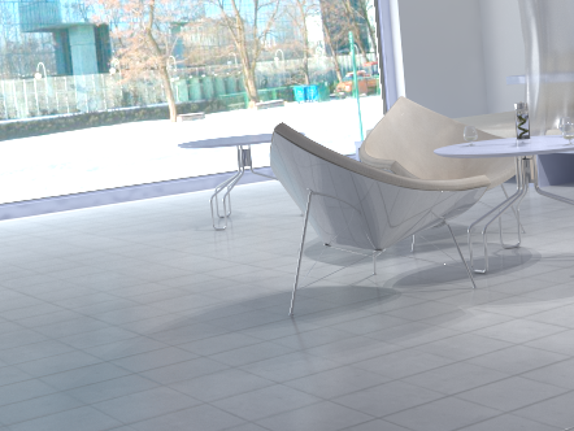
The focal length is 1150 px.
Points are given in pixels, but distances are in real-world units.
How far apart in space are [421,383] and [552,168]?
185 inches

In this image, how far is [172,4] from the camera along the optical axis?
11.4 m

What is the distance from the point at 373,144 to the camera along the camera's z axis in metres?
6.14

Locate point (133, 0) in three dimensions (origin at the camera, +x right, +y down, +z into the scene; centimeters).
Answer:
(-148, -207, 1118)

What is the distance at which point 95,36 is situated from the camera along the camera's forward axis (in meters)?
11.0

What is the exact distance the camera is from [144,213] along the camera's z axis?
8556 millimetres

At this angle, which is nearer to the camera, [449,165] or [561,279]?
[561,279]

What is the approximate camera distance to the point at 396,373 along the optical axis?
11.8 feet

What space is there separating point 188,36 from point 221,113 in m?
0.84

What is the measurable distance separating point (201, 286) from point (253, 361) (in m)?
1.52

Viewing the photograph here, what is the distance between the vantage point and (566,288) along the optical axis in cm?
454

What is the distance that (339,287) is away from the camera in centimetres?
506

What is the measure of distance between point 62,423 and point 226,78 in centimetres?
849

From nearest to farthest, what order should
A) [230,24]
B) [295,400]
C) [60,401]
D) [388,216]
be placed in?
1. [295,400]
2. [60,401]
3. [388,216]
4. [230,24]

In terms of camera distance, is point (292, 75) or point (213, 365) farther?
point (292, 75)

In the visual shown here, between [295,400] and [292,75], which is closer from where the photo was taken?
[295,400]

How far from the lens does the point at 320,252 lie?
19.8ft

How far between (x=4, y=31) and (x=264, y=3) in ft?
8.82

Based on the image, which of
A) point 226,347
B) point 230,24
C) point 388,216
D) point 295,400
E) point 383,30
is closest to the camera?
point 295,400

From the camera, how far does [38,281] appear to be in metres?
6.05

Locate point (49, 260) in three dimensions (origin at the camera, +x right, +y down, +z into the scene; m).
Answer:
(-1.32, 0.24, 6.73)

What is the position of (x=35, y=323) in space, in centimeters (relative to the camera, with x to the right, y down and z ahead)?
(-103, 44, 498)

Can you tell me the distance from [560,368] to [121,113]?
823 centimetres
